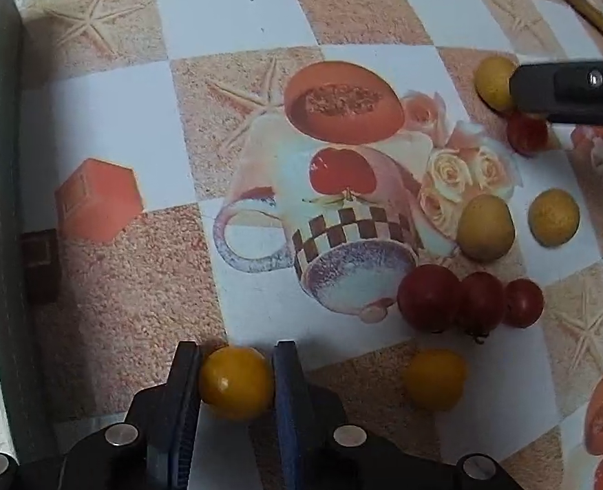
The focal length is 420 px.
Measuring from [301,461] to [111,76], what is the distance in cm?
14.9

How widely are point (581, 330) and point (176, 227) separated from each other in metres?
0.188

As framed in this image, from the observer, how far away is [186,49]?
0.514ft

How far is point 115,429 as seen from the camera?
7.4 centimetres

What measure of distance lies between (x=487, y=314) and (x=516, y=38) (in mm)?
187

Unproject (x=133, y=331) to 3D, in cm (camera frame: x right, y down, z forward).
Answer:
(-5.2, 2.7, 12.4)

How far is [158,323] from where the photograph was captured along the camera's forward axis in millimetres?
127

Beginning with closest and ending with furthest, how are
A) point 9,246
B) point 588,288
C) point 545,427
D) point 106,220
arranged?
point 9,246 < point 106,220 < point 545,427 < point 588,288

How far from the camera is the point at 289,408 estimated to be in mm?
90

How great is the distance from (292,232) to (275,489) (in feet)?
0.285

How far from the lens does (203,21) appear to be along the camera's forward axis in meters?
0.163

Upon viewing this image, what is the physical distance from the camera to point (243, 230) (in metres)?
0.142

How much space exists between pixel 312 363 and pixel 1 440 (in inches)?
4.15

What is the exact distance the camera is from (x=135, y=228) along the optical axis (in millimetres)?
132

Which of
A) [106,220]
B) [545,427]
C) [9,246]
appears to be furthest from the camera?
[545,427]

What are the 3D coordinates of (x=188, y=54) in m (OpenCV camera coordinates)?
(-0.044, -0.078, 0.156)

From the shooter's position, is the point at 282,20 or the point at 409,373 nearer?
the point at 409,373

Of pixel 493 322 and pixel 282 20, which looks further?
pixel 282 20

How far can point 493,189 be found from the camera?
0.176 metres

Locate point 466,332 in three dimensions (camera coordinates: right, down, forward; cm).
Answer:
(6.1, 3.1, 14.4)

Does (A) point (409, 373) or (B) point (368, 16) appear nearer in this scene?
(A) point (409, 373)

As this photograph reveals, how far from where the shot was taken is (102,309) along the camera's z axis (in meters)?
0.123

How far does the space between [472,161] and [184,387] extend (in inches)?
5.95
